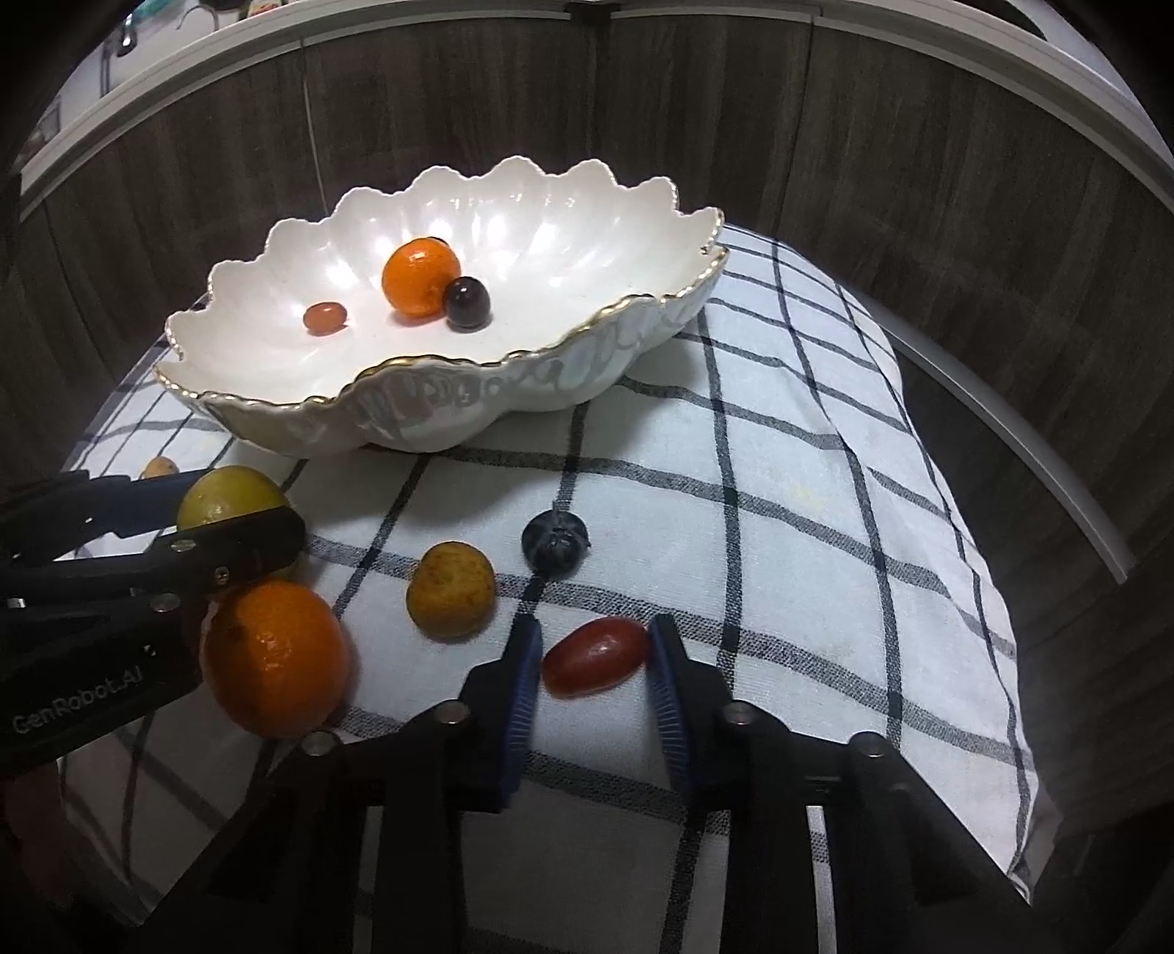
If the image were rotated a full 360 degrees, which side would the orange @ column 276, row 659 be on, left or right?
left

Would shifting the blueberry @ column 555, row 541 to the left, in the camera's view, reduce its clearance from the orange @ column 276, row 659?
yes

